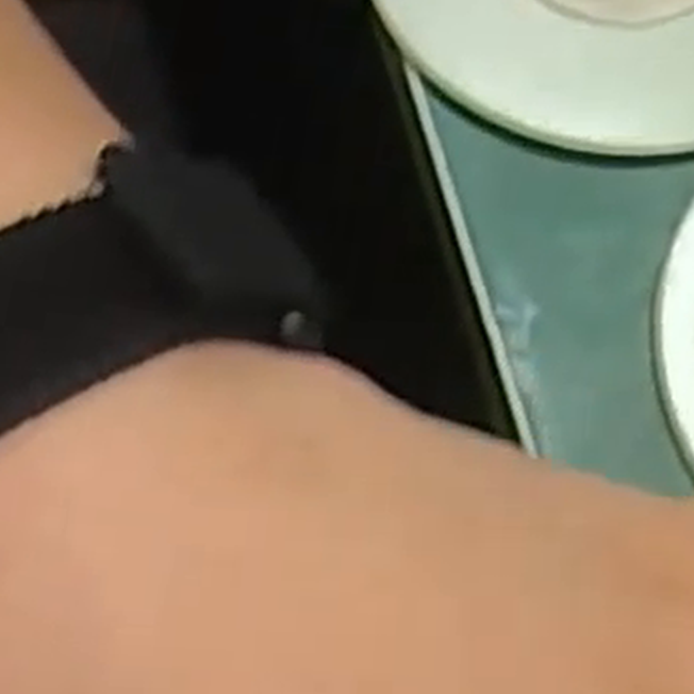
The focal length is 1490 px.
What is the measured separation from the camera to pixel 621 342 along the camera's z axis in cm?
22.9

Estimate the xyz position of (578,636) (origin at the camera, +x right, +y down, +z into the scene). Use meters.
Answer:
(0.024, 0.030, 0.158)

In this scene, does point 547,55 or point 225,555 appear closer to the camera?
point 225,555

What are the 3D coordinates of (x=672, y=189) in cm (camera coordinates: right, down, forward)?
(5.2, -2.5, 23.6)

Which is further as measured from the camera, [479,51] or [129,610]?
[479,51]

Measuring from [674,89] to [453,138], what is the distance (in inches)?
1.44

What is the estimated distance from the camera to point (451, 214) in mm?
240

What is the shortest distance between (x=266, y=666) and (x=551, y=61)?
13.1 cm

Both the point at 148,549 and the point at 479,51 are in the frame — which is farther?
the point at 479,51

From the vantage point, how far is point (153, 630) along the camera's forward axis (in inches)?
5.77

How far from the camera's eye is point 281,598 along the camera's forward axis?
0.488 feet

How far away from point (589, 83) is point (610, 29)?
1.1 cm

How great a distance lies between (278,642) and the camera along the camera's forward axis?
0.148 m

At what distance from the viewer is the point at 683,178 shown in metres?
0.237

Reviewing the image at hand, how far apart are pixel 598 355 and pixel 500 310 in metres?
0.016

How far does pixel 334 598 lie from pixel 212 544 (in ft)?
0.044

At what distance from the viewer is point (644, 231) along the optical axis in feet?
0.769

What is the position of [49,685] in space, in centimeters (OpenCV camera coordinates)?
(-2.9, 3.2, 14.7)

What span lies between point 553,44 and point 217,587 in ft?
0.429

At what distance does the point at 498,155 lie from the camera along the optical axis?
241mm

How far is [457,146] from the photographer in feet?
0.796
